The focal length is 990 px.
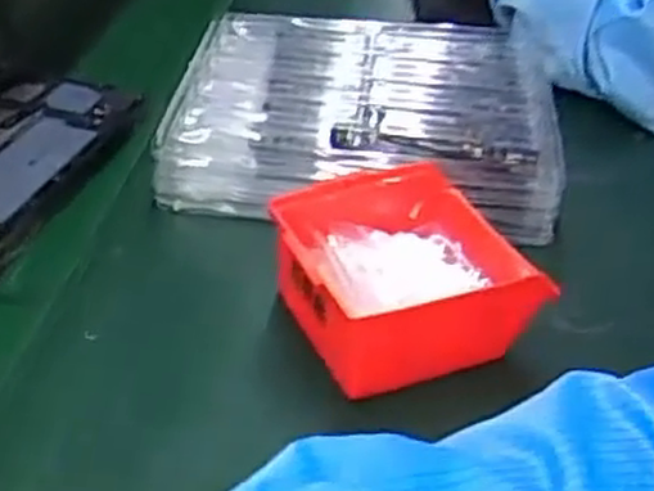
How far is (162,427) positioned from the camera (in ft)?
2.124

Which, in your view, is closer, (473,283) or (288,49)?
(473,283)

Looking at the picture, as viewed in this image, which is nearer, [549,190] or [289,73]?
[549,190]

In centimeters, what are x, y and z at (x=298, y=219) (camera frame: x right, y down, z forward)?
(-1.7, -1.6, 60.1)

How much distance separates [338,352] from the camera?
545 mm

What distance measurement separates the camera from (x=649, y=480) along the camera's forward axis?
389mm

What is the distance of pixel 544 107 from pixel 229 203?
23.2 centimetres

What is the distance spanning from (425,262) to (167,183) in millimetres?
194

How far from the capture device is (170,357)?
66.9 cm

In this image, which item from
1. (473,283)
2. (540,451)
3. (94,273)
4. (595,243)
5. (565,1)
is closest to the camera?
(540,451)

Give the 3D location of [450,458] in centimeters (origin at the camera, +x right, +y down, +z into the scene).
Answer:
(4.5, 7.8, 36.9)

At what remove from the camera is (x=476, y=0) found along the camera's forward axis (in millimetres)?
854

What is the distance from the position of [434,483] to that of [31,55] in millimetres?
1232

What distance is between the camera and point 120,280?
67.8cm

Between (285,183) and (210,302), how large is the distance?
0.099m

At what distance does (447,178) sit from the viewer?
2.088 feet

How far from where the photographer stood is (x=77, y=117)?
2.517 feet

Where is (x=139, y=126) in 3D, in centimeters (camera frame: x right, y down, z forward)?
(-14.7, -9.3, 76.4)

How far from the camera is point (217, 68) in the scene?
2.490ft

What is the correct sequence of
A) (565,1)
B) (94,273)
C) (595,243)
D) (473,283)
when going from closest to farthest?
(473,283) < (94,273) < (565,1) < (595,243)

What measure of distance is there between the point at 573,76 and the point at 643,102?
5.4 cm

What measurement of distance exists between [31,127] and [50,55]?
28.96 inches

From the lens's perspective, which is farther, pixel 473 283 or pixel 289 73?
pixel 289 73
